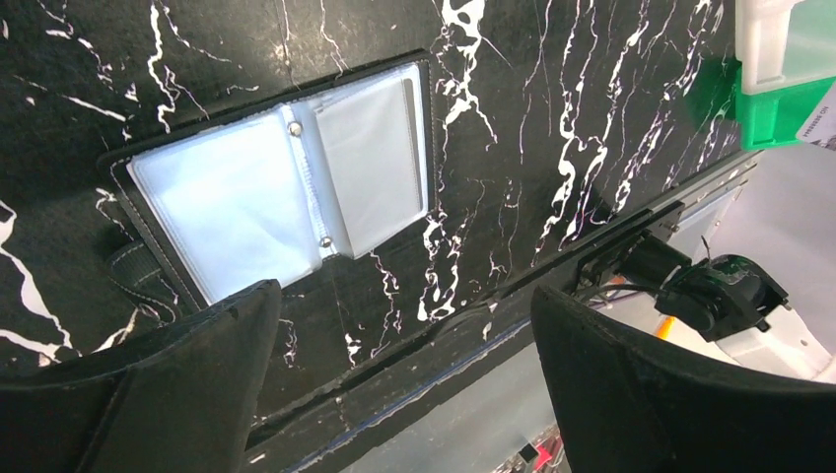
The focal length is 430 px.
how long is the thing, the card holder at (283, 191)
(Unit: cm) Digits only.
15.3
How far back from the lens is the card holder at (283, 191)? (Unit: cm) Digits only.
20.7
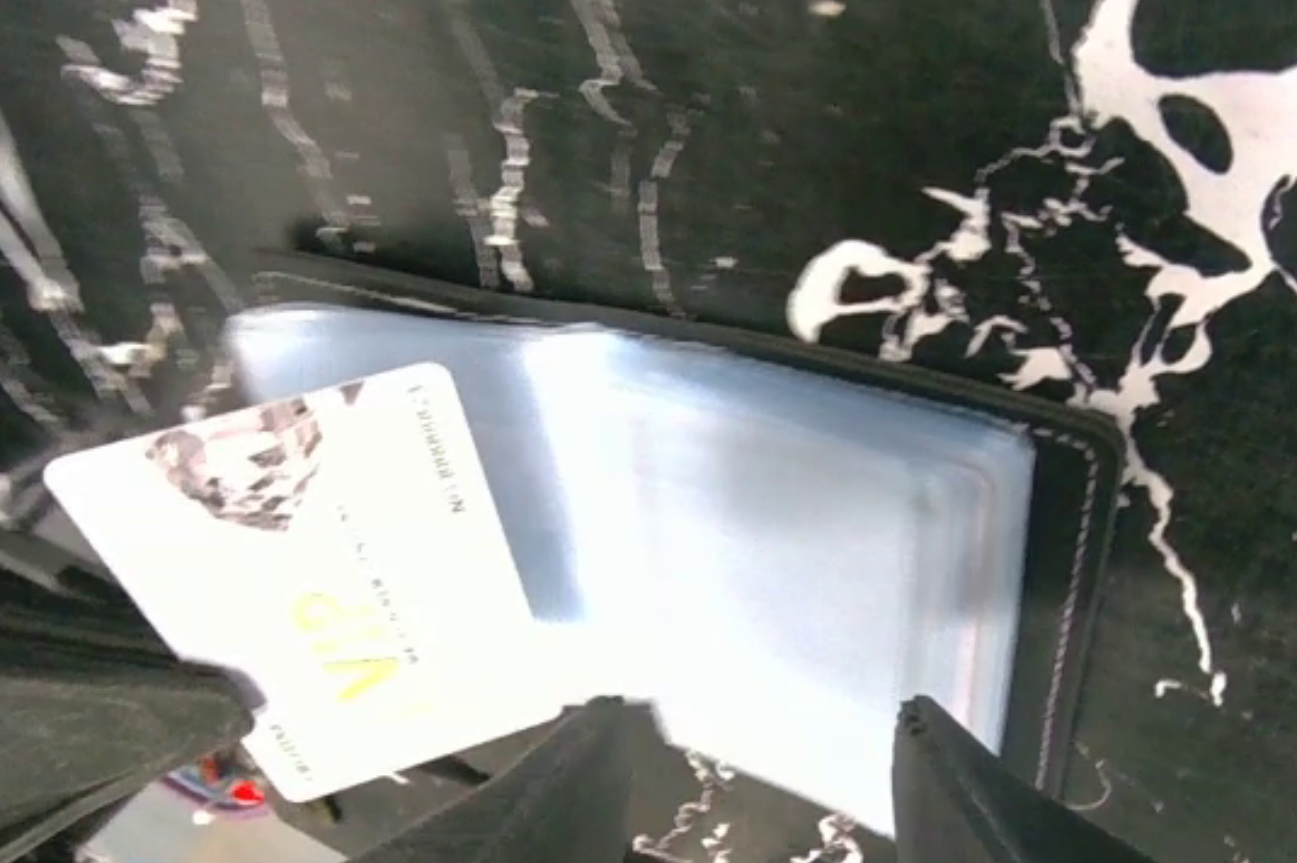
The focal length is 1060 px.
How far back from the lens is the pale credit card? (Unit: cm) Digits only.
15.9
